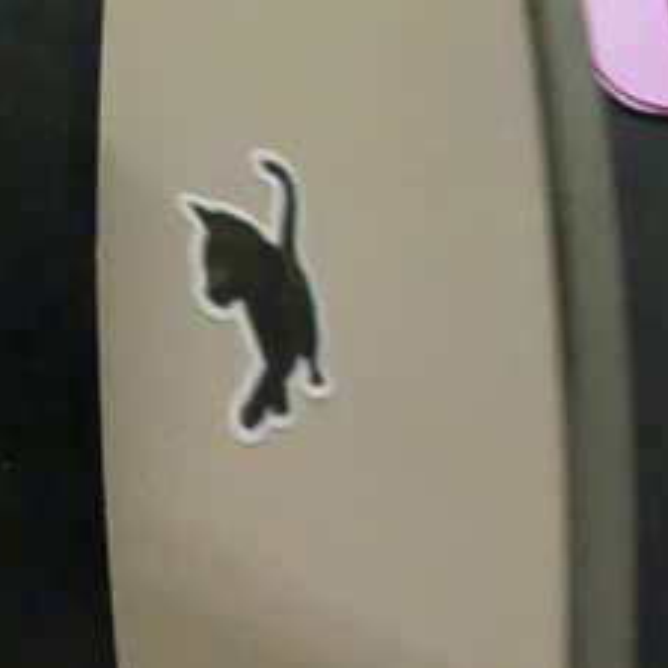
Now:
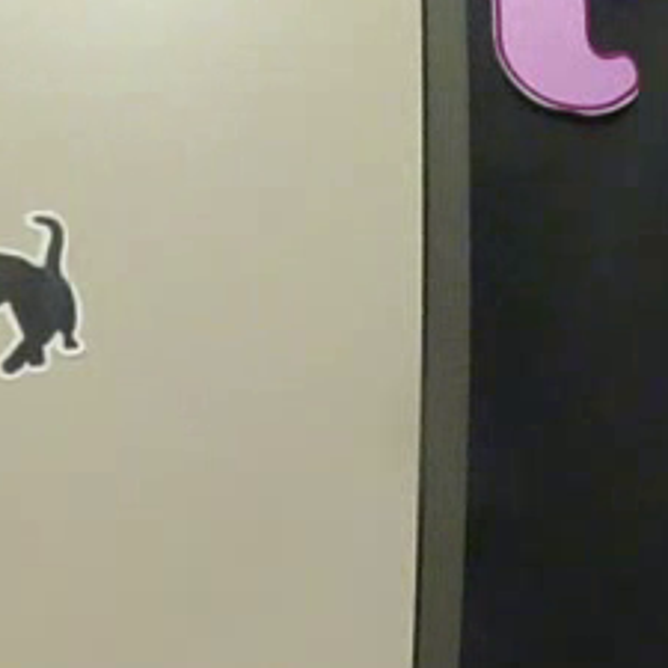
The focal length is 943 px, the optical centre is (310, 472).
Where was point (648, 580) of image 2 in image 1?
out of view
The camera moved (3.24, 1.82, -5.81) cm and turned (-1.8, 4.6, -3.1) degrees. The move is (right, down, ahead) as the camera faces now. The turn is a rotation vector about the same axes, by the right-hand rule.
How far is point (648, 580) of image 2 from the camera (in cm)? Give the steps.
Same point in image 1: out of view, so can't triangulate
Estimated depth ≈ 83.9 cm
